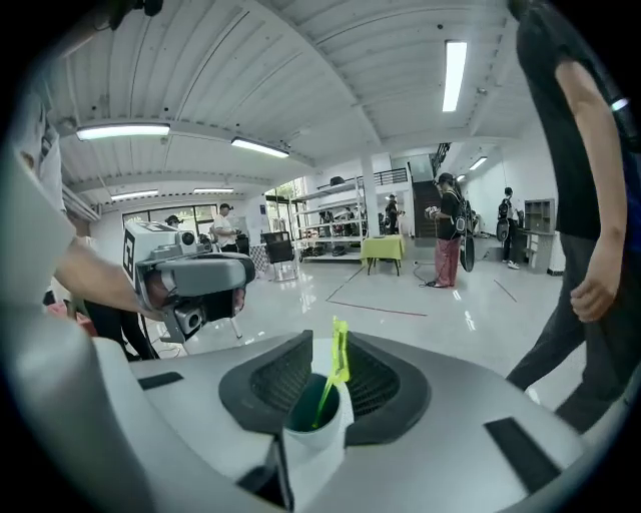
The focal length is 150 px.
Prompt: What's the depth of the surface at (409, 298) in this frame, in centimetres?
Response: 178.8 cm

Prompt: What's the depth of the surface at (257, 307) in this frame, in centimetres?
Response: 206.1 cm

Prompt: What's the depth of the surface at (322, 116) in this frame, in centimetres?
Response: 204.8 cm

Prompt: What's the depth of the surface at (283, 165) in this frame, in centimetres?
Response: 386.6 cm

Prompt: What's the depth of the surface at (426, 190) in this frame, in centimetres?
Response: 581.4 cm

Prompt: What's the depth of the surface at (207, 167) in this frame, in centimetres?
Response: 293.2 cm

